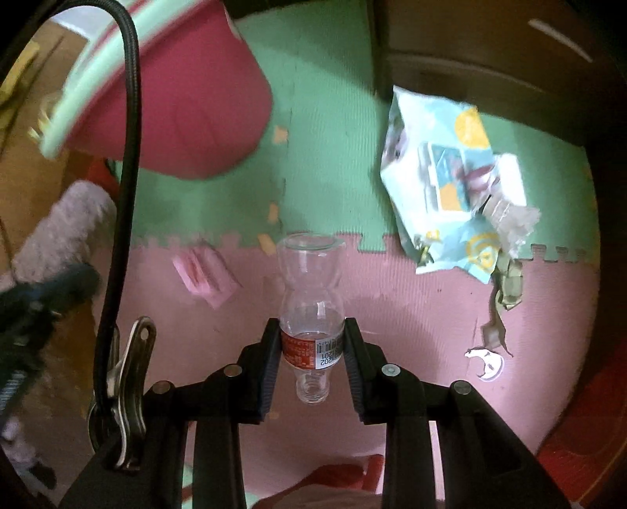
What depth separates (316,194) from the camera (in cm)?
29.4

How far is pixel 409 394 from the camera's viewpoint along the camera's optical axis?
0.065 m

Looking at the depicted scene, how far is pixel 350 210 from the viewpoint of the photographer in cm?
28.4

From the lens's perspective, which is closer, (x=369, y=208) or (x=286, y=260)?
(x=286, y=260)

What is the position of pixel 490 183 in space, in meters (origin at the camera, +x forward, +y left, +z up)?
(0.201, -0.200, 0.088)

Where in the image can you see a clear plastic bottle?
(312,305)

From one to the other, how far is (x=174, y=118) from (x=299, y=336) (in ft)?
0.713

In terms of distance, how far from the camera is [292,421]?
0.312 metres

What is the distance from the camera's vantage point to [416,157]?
9.17 inches

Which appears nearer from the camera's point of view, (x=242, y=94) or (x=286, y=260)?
(x=286, y=260)

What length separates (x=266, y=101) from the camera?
0.277 m

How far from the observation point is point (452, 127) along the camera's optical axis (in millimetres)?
220

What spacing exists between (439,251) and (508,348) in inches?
7.42

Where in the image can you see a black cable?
(122, 219)

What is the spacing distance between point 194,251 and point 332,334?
1.018 feet

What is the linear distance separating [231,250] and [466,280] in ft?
1.037

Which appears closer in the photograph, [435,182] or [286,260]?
[286,260]

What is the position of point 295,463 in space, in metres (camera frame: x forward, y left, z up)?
(0.318, 0.029, -0.362)

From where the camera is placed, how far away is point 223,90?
190 millimetres
